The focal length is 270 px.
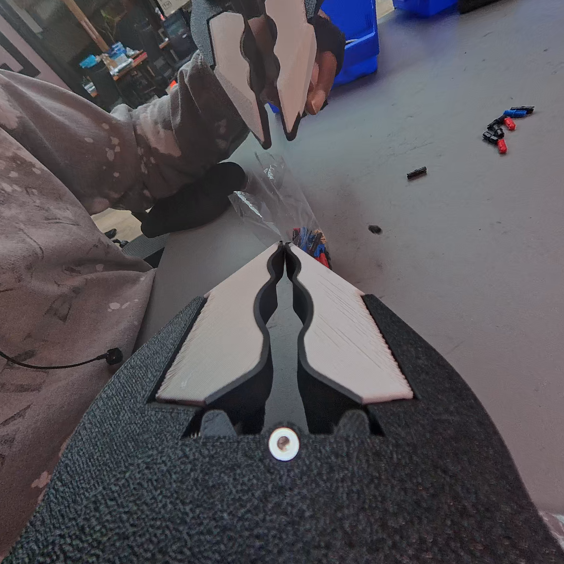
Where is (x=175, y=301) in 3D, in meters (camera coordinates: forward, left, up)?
(0.288, 0.112, -0.021)

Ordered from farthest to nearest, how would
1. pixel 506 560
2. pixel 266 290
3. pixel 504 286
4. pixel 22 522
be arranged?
1. pixel 22 522
2. pixel 504 286
3. pixel 266 290
4. pixel 506 560

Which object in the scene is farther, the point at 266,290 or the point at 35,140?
the point at 35,140

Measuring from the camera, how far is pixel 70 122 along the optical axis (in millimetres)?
307

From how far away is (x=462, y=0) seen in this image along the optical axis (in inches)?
14.96

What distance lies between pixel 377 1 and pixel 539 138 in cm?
73.6

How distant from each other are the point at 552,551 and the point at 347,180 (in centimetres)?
28.2

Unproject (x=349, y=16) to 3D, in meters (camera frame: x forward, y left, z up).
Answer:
(0.536, -0.143, 0.557)

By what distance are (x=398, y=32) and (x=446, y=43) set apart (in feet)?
0.510

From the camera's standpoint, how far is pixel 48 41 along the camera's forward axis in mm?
4284

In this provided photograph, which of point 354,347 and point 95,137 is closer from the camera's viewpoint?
point 354,347

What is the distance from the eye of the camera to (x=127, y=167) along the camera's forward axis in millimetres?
355

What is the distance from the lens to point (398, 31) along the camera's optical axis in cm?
46.8

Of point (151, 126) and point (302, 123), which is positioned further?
point (302, 123)

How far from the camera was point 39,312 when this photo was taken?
218mm

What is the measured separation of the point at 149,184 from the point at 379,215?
323 millimetres

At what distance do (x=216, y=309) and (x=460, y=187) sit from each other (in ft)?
0.725

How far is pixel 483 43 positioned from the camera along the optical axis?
12.55 inches

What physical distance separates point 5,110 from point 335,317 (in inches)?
14.84

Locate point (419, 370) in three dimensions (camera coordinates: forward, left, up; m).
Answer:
(0.071, -0.037, -0.023)

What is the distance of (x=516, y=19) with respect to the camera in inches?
12.49

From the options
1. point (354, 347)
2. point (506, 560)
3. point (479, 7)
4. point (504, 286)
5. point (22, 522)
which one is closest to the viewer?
point (506, 560)

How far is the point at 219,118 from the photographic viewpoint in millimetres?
309
